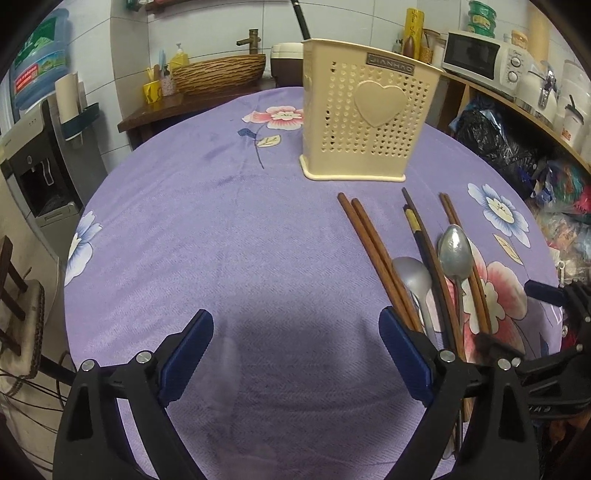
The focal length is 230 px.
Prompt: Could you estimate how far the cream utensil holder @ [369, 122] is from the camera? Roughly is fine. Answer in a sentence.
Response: The camera is separated from the cream utensil holder @ [369, 122] by 193mm.

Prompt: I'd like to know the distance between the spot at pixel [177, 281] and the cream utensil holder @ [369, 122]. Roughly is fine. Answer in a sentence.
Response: distance from the spot at pixel [177, 281] to the cream utensil holder @ [369, 122] is roughly 226mm

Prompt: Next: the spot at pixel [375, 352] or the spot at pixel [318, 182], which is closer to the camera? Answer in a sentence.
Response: Measured from the camera, the closer of the spot at pixel [375, 352] and the spot at pixel [318, 182] is the spot at pixel [375, 352].

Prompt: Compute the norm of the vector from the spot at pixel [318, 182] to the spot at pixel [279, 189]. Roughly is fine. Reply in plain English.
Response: Straight-line distance, the spot at pixel [318, 182] to the spot at pixel [279, 189]: 45mm.

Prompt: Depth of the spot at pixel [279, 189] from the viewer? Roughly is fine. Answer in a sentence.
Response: From where the picture was taken, the spot at pixel [279, 189] is about 229mm away.

